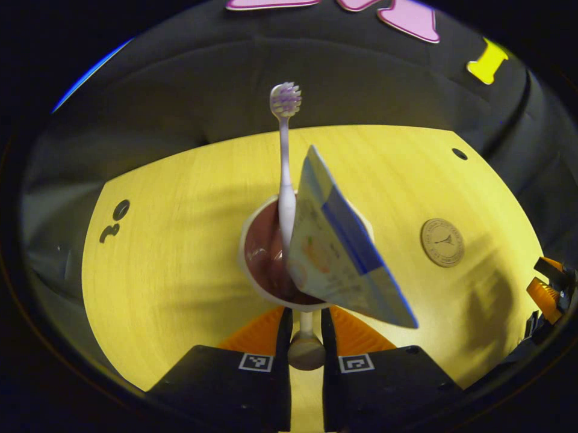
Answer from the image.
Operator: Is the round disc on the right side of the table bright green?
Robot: No, it's brown.
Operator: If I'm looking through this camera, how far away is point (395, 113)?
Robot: 344mm.
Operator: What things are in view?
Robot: I can see a toothbrush and a blue-and-white packet at a cup with a reddish inside, a round brown disc, small dark number shapes, a light wooden table, pink and yellow shapes on a dark backdrop, and black and orange gripper parts.
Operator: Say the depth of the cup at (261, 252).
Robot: 113mm.
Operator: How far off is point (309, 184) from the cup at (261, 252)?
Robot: 66mm.
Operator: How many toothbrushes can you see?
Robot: Just one.
